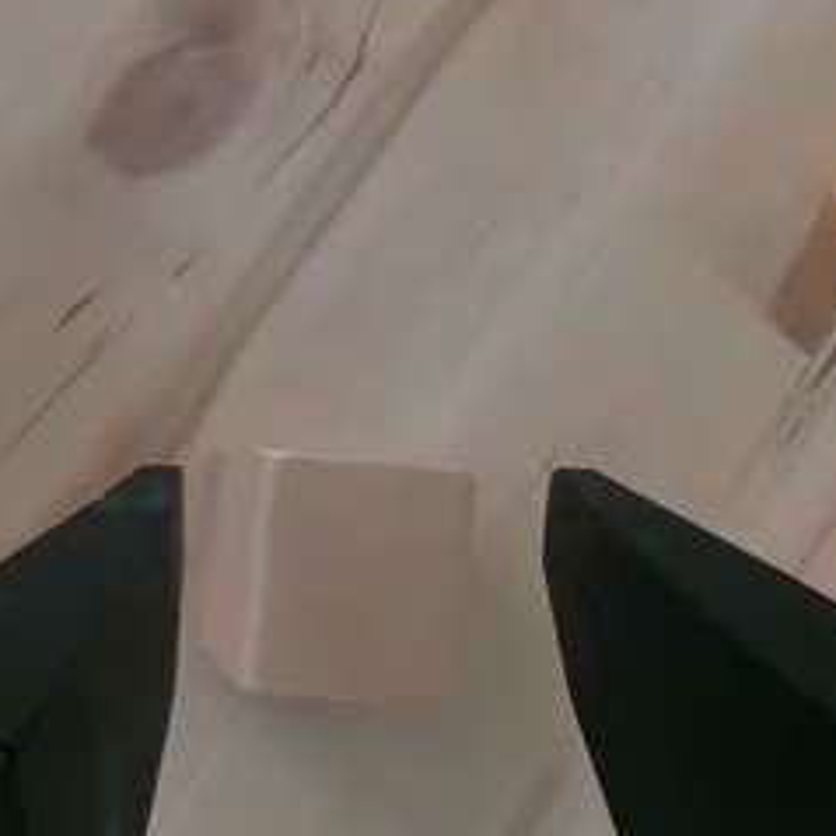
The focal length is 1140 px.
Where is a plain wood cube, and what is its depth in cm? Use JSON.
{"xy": [341, 575], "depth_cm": 14.7}
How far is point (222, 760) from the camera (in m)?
0.17
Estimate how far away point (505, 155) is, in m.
0.18
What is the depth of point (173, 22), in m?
0.17
